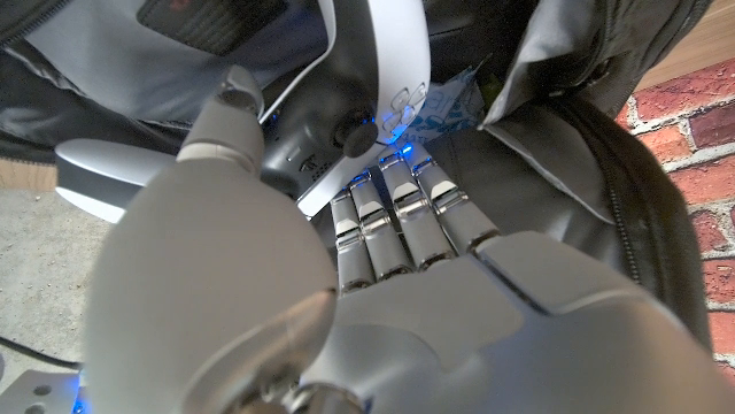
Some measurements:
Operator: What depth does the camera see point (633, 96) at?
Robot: 43.9 centimetres
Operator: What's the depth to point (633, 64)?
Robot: 14.7 centimetres
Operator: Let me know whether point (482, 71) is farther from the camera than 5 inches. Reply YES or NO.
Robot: YES
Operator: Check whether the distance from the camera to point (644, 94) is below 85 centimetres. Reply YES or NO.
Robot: YES
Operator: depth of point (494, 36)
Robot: 19.8 centimetres
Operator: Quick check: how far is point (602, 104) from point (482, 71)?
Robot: 9.4 centimetres
